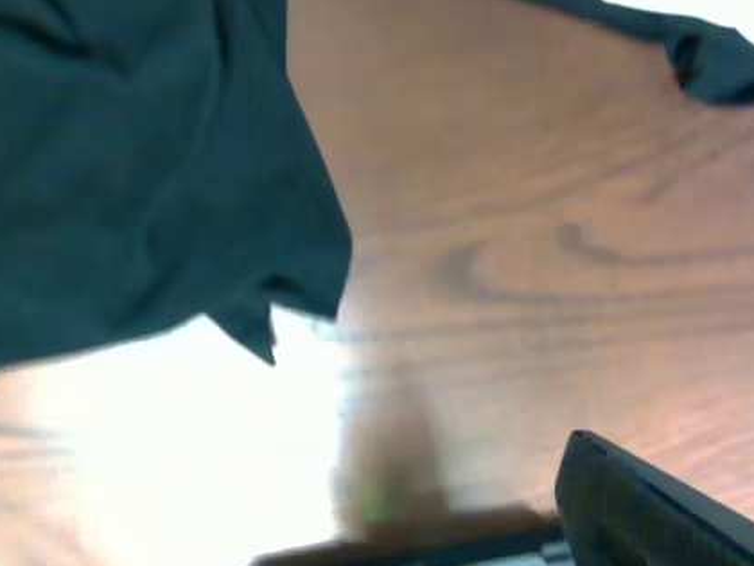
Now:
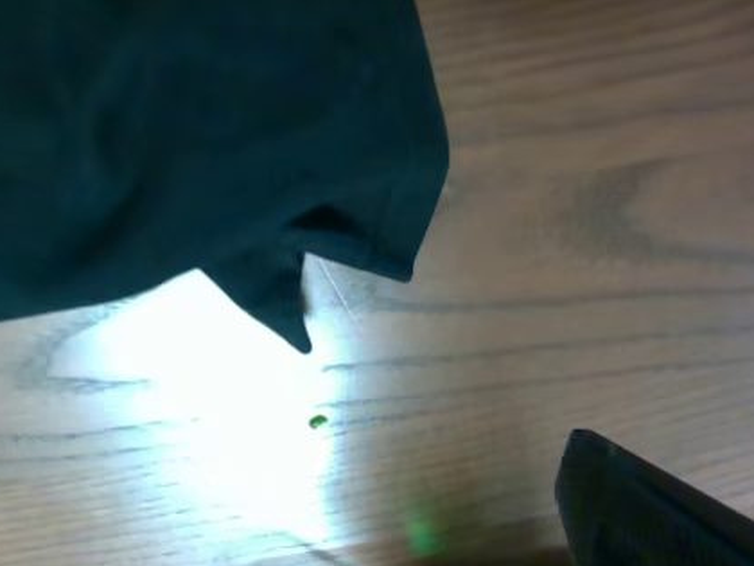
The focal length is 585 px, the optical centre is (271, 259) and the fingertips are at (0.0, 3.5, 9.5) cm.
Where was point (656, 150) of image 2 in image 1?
[479, 235]
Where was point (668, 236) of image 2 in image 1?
[497, 288]
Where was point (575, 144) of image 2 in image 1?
[428, 234]
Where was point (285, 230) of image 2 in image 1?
[257, 293]
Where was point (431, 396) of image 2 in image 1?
[359, 398]
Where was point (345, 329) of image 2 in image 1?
[298, 353]
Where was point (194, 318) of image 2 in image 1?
[200, 349]
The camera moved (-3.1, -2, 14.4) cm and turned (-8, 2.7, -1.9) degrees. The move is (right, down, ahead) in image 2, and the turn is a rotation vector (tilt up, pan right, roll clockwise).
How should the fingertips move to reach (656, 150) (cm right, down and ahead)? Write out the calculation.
In image 1: (479, 235)
Lens distortion: small
With the camera's turn undone = (479, 235) rotated by (8, -2.7, 1.9) degrees = (453, 160)
Disparity in x = 453 − 656 = -203 px
Pixels from centre = 453 − 271 = 182 px
Depth = (focal length × move right − pixels from centre × move ahead) ÷ disparity = (585 × (-3.1) − 182 × 14.4) ÷ (-203) = (-1813.5 − 2620.8) ÷ (-203) = -4434.3 ÷ (-203) = 21.8 cm
Right of the camera ≈ 14.5 cm
Down from the camera ≈ -4.1 cm
From the fingertips = (right, down, depth) − fingertips = (14.5, -4.1, 21.8) − (0.0, 3.5, 9.5) = (14.5, -7.6, 12.3) cm
Would the fingertips close on that exact spot? no
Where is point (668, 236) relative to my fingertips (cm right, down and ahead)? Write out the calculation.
In image 1: (497, 288)
Lens distortion: small
With the camera's turn undone = (497, 288) rotated by (8, -2.7, 1.9) degrees = (467, 213)
Disparity in x = 467 − 668 = -201 px
Pixels from centre = 467 − 271 = 196 px
Depth = (focal length × move right − pixels from centre × move ahead) ÷ disparity = (585 × (-3.1) − 196 × 14.4) ÷ (-201) = (-1813.5 − 2822.4) ÷ (-201) = -4635.9 ÷ (-201) = 23.1 cm
Right of the camera ≈ 15.9 cm
Down from the camera ≈ -0.9 cm
From the fingertips = (right, down, depth) − fingertips = (15.9, -0.9, 23.1) − (0.0, 3.5, 9.5) = (15.9, -4.4, 13.6) cm
Would the fingertips close on that exact spot? no
